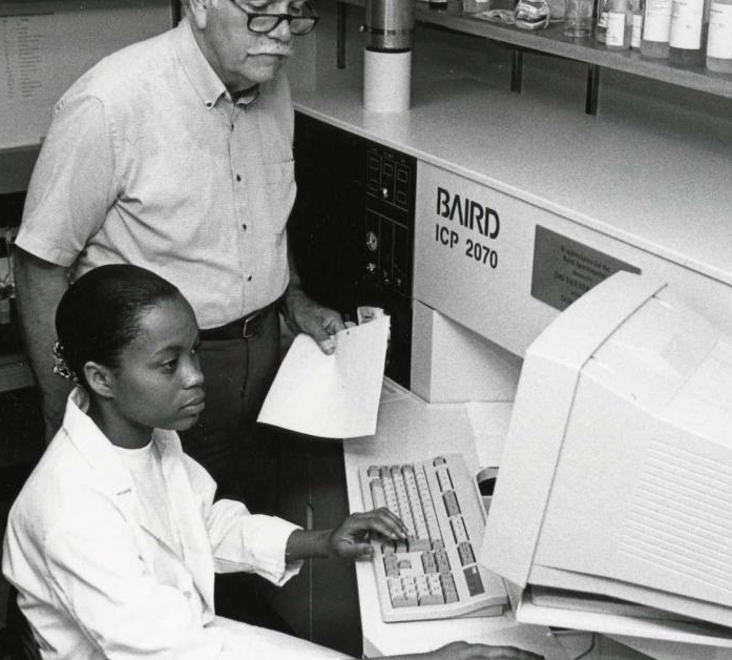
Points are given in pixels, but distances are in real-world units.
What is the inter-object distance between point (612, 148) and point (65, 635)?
1267 mm

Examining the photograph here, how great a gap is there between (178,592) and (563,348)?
22.8 inches

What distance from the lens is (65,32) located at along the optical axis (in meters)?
3.25

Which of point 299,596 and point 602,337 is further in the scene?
point 299,596

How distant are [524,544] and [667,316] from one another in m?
0.35

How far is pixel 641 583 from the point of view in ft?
4.31

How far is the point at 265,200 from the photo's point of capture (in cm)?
206

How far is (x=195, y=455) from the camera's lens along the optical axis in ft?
7.03

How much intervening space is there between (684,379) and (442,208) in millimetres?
771

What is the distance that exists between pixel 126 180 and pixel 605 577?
103cm

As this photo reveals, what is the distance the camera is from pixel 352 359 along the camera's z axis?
79.5 inches

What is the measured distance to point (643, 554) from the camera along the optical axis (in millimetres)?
1296

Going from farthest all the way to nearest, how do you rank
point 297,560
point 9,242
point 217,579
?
point 9,242 > point 217,579 > point 297,560

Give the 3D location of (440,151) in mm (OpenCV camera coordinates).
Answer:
(136, -325, 2024)

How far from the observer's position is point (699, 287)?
1.52m

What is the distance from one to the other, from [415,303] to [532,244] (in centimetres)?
40

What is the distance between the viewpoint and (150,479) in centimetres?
160

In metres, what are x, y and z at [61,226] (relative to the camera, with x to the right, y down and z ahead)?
(-0.51, -0.17, 1.86)

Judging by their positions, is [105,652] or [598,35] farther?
[598,35]

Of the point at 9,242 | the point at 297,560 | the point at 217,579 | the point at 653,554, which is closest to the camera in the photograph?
the point at 653,554

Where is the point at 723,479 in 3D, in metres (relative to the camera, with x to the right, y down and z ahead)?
(0.40, 0.17, 1.24)

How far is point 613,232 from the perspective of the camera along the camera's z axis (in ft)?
5.35

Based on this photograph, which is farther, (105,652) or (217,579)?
(217,579)
